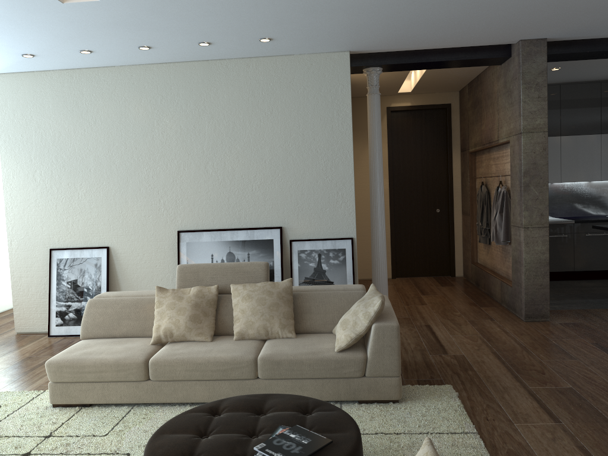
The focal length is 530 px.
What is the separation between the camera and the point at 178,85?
5.81m

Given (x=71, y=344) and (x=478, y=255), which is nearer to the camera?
(x=71, y=344)

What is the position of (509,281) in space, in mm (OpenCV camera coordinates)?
(2494, 653, 6402)

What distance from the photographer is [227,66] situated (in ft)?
18.9

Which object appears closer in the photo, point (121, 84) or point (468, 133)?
point (121, 84)

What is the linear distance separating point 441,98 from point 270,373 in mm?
6171

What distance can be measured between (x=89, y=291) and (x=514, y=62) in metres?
5.35

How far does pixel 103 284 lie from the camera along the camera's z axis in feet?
19.5

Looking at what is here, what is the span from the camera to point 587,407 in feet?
11.6

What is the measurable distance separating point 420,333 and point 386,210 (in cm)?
350

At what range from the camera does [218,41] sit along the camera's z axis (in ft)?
16.7

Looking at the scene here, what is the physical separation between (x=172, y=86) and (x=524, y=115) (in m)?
3.81

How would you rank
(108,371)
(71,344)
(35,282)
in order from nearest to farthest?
1. (108,371)
2. (71,344)
3. (35,282)

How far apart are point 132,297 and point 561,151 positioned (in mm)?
6802

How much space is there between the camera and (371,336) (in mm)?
3639

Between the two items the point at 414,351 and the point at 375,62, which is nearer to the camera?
the point at 414,351

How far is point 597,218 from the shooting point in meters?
7.91

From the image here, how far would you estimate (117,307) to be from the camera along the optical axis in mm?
4384

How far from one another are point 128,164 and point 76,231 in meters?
1.00

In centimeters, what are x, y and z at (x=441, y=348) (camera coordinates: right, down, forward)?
(128, 113, 490)

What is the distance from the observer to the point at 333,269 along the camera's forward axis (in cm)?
576

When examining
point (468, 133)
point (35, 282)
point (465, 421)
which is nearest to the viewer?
point (465, 421)

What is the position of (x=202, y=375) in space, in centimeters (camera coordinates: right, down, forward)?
(-72, 105, 373)
